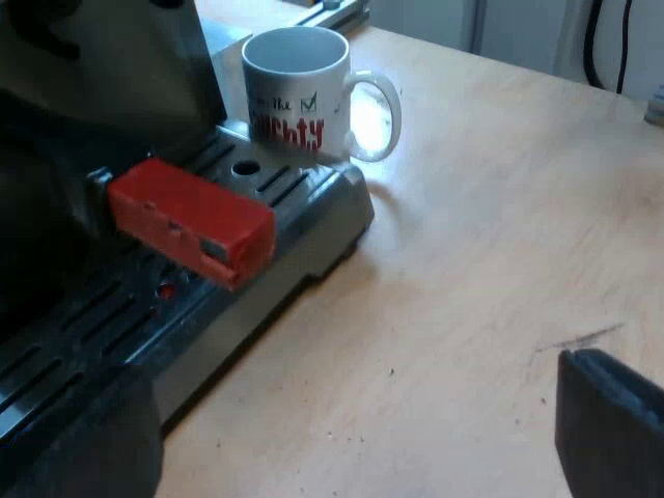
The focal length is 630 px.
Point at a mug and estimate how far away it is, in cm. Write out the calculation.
Position in the image: (299, 93)
Opposite edges: (246, 91), (398, 95)
Span in the image = √((398 - 246)² + (95 - 91)²) = 152 px
Physical span ≈ 11.3 cm
Depth = focal length × physical span / span in the image = 630 × 11.3 / 152 = 46.8 cm
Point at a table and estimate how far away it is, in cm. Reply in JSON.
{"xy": [467, 270], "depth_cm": 43.1}
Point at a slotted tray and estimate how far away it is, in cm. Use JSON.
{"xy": [316, 218], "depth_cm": 39.4}
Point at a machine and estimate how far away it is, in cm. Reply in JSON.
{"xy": [114, 62], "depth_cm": 36.2}
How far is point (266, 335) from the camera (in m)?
0.390
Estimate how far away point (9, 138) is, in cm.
19.5
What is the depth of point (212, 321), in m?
0.335
